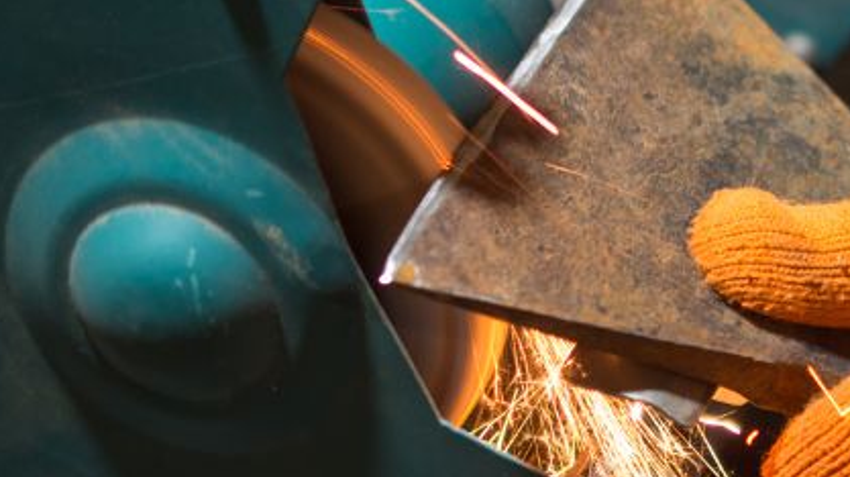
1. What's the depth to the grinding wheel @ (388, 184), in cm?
The camera is 56.9 cm from the grinding wheel @ (388, 184).
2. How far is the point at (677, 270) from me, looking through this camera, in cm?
Its depth is about 55.3 cm.
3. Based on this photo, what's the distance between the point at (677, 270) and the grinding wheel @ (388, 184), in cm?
Straight line: 6.2 cm.
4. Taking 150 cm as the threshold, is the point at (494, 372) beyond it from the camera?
No.
